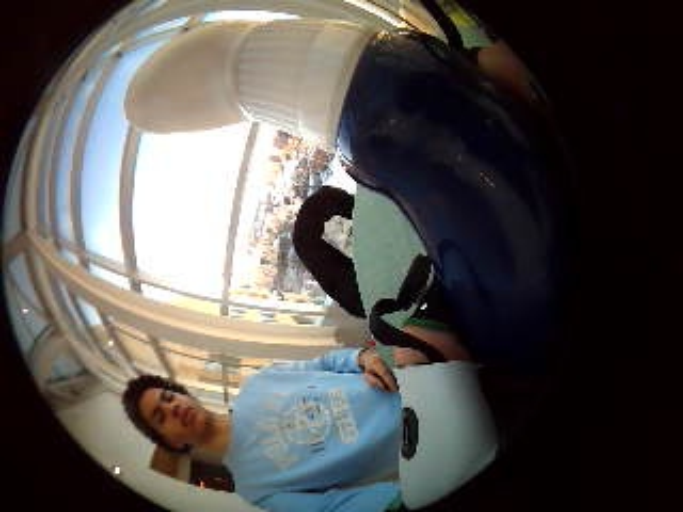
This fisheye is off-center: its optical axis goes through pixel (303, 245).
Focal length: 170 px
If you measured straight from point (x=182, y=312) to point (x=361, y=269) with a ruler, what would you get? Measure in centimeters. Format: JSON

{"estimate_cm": 165.9}

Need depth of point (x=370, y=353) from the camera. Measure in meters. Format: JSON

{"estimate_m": 0.378}

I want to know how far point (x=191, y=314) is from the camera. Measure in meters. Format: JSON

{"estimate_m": 1.296}

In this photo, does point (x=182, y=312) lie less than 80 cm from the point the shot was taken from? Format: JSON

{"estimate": false}

